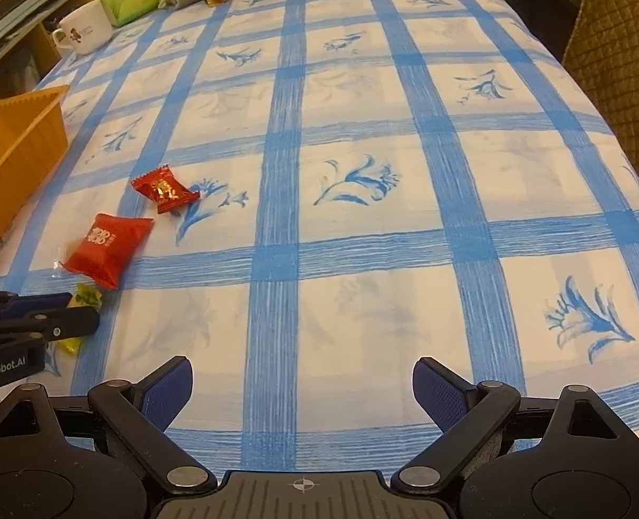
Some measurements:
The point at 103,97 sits 0.41 m from the camera.
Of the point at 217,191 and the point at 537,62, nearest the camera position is the point at 217,191.
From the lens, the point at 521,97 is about 0.29 m away.
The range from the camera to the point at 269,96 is 0.34 m.
